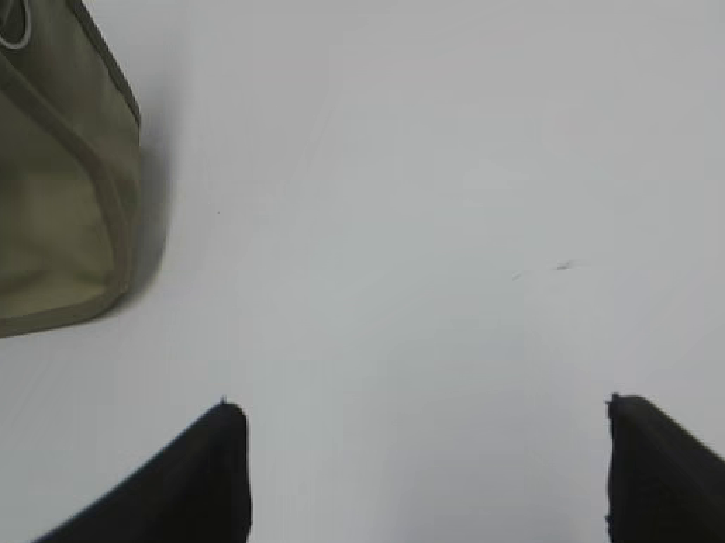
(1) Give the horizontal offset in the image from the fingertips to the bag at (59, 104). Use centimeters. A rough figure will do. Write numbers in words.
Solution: Eighteen centimetres left
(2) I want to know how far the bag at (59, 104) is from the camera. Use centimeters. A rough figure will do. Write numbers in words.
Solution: Thirty-five centimetres
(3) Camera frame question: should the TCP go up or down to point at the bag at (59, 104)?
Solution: Up
